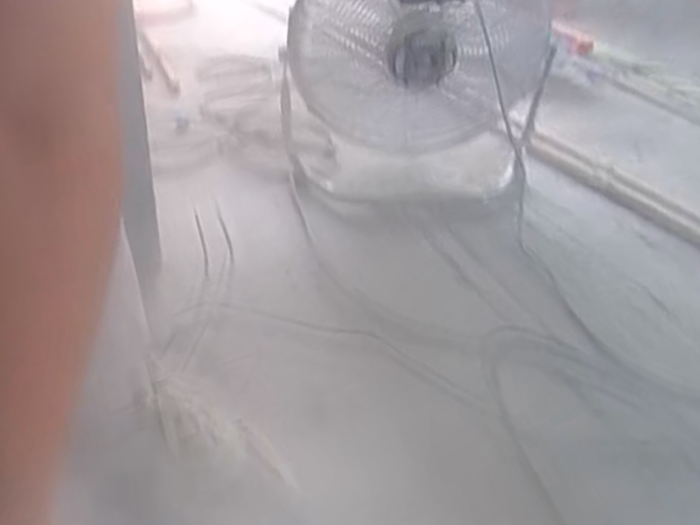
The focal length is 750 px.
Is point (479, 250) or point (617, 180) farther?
point (617, 180)

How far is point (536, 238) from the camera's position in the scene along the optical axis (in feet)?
4.016

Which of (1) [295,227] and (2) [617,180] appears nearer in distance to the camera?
(1) [295,227]

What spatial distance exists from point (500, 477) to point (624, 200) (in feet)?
2.446

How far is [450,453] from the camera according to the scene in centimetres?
80.1

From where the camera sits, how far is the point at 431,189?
142.4 cm

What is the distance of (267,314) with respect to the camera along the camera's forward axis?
106.1 centimetres

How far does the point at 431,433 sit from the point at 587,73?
1563mm

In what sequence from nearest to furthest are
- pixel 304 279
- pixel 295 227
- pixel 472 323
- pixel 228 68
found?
pixel 472 323, pixel 304 279, pixel 295 227, pixel 228 68

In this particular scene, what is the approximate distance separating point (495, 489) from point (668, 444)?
22.0cm

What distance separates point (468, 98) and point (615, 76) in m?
0.684

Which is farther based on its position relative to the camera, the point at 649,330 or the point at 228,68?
the point at 228,68

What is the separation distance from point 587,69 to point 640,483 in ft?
5.103

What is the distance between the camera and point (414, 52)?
4.185 ft

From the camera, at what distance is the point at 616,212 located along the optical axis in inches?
51.35

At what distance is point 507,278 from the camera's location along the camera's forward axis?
1.134 meters

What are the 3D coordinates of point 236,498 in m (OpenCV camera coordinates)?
(-0.103, 0.214, 0.685)

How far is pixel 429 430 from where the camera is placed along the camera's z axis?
2.701ft

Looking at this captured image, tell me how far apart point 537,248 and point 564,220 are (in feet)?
0.418

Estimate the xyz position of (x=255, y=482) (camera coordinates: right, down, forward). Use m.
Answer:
(-0.090, 0.208, 0.714)

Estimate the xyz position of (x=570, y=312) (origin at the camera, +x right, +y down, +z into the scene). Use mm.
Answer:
(295, 67, 1043)

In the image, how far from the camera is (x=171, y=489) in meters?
0.640

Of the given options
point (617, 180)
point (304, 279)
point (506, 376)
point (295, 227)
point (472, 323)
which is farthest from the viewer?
point (617, 180)
